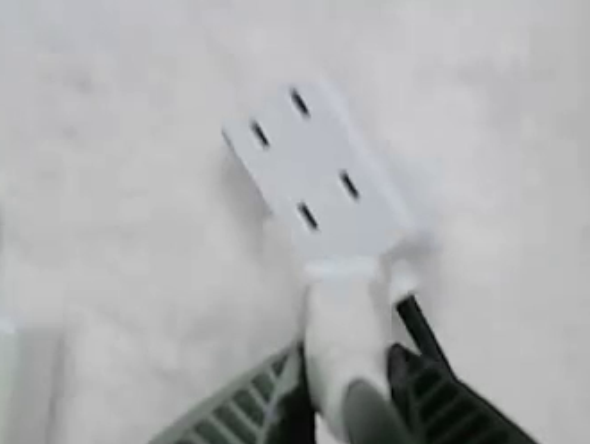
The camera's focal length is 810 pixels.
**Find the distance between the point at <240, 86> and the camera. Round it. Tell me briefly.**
The point at <240, 86> appears at a camera distance of 0.21 m.

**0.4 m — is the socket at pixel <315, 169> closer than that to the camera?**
yep

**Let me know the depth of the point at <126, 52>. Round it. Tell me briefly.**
Looking through the camera, the point at <126, 52> is about 0.22 m away.

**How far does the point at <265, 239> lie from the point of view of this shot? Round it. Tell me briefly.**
Along the camera's viewing axis, the point at <265, 239> is 0.21 m out.

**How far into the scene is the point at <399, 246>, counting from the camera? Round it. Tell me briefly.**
The camera sees the point at <399, 246> at a depth of 0.18 m.

